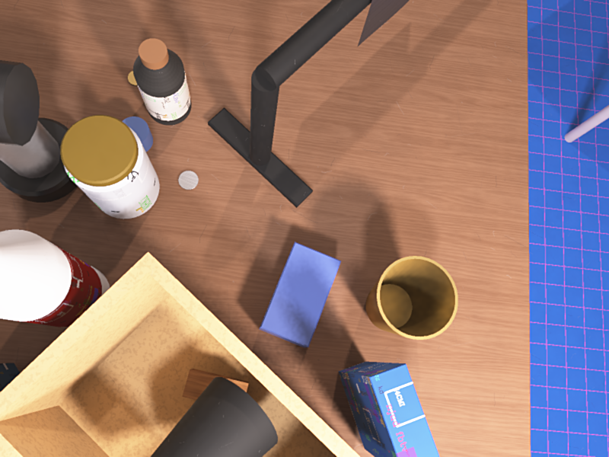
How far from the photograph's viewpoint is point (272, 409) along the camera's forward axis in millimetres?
626

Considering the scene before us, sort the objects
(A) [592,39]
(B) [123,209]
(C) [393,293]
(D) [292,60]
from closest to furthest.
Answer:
(D) [292,60] → (B) [123,209] → (C) [393,293] → (A) [592,39]

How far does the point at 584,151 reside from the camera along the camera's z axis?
1579 millimetres

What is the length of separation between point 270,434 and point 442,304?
231 mm

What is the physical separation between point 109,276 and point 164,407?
0.553 ft

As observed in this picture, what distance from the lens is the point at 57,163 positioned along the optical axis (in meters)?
0.631

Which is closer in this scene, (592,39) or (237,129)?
(237,129)

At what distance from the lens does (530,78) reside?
5.303 ft

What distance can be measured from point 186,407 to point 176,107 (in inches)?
14.05

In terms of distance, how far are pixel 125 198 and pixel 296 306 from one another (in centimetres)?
22.5

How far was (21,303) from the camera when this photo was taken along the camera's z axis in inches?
17.16

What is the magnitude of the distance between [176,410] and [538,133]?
1.365 metres

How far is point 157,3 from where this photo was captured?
0.734 meters

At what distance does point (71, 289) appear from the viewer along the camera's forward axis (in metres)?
0.499

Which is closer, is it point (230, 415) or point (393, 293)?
point (230, 415)

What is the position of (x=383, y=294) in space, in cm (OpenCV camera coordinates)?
(9.9, 8.3, 67.0)

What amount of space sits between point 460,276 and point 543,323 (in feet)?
2.937

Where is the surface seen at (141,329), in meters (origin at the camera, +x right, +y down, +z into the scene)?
(-0.193, 0.119, 0.630)

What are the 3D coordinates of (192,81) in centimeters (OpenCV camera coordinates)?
(-15.0, -19.5, 71.3)

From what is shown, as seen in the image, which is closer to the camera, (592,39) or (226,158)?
(226,158)

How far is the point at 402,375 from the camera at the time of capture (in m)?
0.487

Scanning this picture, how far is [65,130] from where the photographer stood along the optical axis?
2.109ft

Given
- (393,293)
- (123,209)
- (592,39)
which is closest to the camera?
(123,209)
